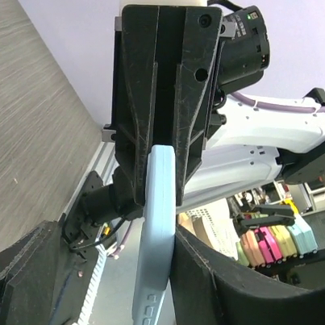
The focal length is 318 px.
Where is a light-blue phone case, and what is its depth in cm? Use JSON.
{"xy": [157, 212], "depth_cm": 12.5}
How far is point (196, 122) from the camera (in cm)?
21.5
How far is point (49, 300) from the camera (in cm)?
12.6
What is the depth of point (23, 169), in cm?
47.8
